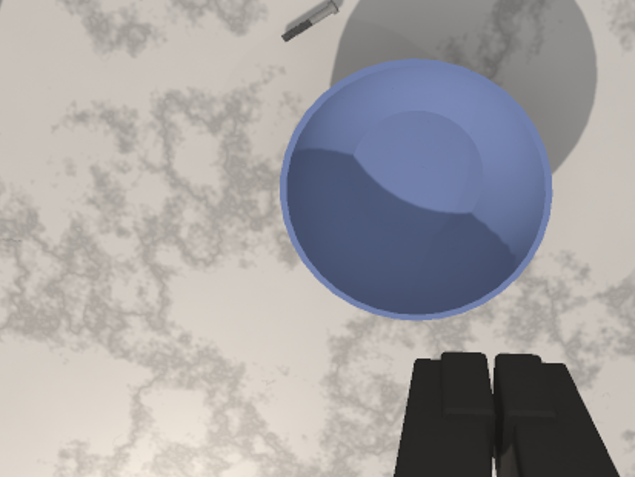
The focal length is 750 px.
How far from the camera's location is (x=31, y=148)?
38.3cm

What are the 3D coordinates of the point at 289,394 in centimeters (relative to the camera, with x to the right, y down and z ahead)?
(-1.4, 8.4, 41.1)

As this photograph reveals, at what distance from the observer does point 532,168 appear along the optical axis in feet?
1.060

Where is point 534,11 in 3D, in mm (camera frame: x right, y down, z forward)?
(98, -103, 325)

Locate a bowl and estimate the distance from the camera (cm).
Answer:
[415,190], 35.7 cm

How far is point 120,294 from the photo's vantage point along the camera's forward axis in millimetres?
404

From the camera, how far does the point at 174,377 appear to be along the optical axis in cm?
41.7

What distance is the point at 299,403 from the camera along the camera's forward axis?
412 mm

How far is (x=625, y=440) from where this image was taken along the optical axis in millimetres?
392

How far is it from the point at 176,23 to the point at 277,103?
5.8cm

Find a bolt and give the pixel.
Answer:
(311, 20)

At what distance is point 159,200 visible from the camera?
1.256ft

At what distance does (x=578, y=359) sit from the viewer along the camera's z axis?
1.246 feet
